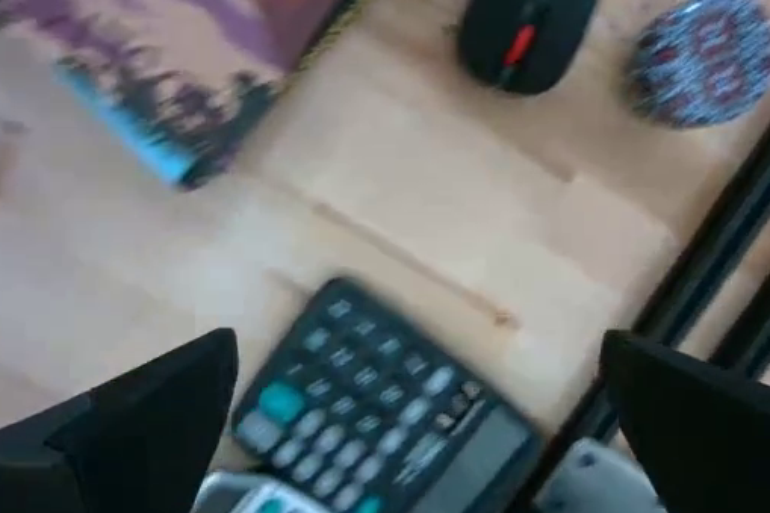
How far is it from the fingertips to the black mouse seen at (525, 32)? Reply in plain English. Answer: The black mouse seen at (525, 32) is located 19.6 centimeters from the end effector's fingertips.
How far is it from the fingertips to the patterned ball seen at (705, 53)? Reply in plain English. Answer: The patterned ball seen at (705, 53) is located 22.4 centimeters from the end effector's fingertips.
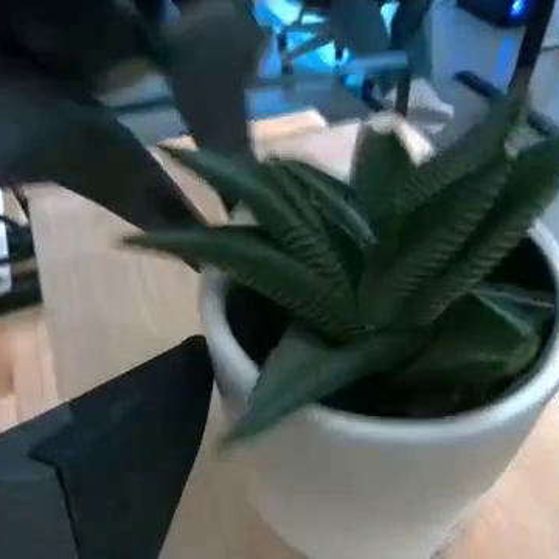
How far is it from the fingertips to the potted plant seen at (379, 350)? Reply in plain English. Answer: The potted plant seen at (379, 350) is located 2.6 centimeters from the end effector's fingertips.
